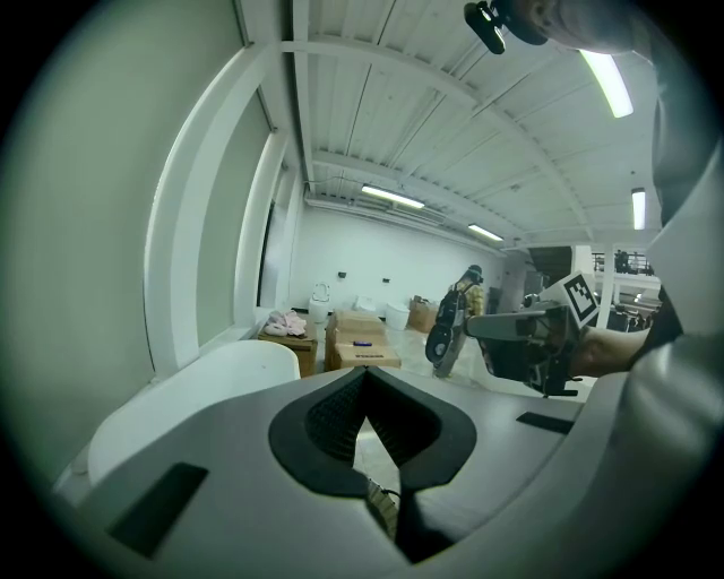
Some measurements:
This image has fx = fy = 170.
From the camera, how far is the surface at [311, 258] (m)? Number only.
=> 3.92
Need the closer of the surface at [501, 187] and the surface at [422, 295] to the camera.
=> surface at [501, 187]
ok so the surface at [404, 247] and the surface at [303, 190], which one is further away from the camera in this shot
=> surface at [404, 247]
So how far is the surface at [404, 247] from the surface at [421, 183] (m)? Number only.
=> 1.96
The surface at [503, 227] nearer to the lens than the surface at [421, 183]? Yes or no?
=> No.
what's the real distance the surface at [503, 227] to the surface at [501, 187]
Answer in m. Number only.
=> 1.73
